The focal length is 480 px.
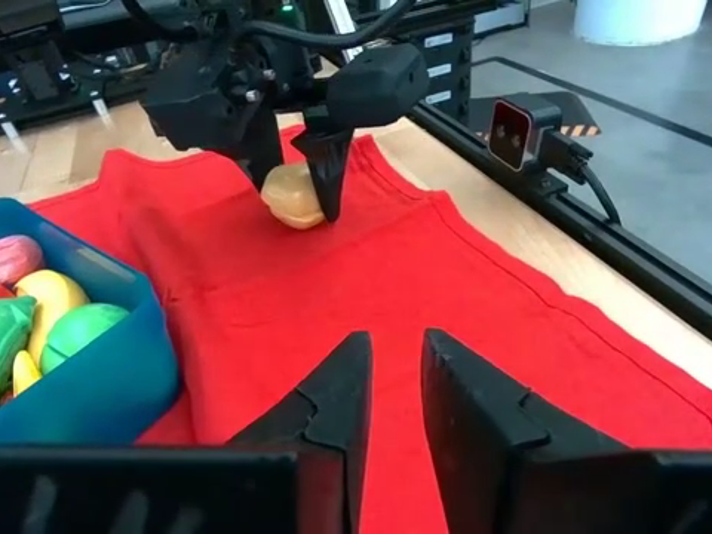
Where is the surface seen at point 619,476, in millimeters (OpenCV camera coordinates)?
(21, 17, 38)

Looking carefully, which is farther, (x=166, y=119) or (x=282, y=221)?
(x=282, y=221)

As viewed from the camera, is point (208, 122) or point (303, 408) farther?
point (208, 122)

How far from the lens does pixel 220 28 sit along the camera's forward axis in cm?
27.5

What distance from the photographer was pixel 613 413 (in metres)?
0.208

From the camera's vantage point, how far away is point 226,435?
0.224 m

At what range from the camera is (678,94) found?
233.1cm

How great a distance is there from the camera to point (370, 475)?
200mm

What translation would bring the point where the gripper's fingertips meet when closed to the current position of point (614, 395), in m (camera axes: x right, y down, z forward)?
(0.107, 0.037, 0.105)

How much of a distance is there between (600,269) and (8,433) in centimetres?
29.8

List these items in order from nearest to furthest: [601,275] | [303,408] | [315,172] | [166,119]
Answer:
[303,408] < [166,119] < [601,275] < [315,172]

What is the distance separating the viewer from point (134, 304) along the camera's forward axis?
243 millimetres

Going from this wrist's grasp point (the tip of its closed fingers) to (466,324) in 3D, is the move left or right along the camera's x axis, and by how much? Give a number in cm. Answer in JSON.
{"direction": "right", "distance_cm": 5.0}

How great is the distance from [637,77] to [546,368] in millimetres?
2921

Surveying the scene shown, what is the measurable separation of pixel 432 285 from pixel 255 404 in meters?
0.122

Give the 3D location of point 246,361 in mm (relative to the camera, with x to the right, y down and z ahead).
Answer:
(-59, 51, 258)

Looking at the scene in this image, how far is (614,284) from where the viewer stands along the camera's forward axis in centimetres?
27.2

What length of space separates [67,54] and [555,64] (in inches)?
113.61

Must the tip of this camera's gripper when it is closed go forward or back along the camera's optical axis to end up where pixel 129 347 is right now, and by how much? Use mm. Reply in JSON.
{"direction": "forward", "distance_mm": 98}

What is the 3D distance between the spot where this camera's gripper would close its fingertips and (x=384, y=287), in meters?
0.182

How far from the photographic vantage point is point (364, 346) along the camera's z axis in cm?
9.7

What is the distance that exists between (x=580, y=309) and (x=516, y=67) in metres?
3.027

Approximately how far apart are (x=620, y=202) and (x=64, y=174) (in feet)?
5.742

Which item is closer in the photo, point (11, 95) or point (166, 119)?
point (166, 119)

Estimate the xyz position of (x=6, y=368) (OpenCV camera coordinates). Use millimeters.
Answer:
(-167, 49, 226)

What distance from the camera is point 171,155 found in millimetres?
485

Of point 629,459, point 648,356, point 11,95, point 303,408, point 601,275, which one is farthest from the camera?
point 11,95
